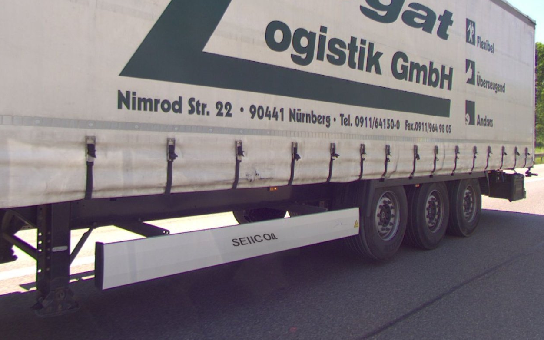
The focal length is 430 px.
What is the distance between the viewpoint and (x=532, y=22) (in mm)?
9316

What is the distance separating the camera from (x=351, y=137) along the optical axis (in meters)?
4.86

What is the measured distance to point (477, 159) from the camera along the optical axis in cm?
718

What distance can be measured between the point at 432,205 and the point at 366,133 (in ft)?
7.13

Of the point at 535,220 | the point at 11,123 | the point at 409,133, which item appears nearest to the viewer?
the point at 11,123

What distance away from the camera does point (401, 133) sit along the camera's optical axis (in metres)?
5.37

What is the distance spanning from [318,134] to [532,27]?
7458mm

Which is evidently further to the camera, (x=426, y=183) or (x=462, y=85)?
(x=462, y=85)

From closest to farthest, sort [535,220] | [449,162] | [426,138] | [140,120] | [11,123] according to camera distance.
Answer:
[11,123]
[140,120]
[426,138]
[449,162]
[535,220]

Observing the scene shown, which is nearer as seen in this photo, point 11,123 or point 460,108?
point 11,123

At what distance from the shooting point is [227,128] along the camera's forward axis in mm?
3249

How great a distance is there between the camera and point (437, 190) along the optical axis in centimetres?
660

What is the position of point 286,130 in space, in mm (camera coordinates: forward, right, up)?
(3850, 117, 337)

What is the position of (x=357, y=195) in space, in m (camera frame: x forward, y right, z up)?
(5.30, 1.00, -0.28)

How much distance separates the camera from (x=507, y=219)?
9.03 meters

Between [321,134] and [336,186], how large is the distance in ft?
3.74

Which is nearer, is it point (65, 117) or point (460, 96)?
point (65, 117)

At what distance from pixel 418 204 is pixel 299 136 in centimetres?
277

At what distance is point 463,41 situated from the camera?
22.2 feet

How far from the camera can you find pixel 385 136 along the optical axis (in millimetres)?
5189

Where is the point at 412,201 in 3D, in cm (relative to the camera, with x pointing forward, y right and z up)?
(626, 192, -40)

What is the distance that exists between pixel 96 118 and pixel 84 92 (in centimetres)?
34

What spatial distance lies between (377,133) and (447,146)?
5.98ft
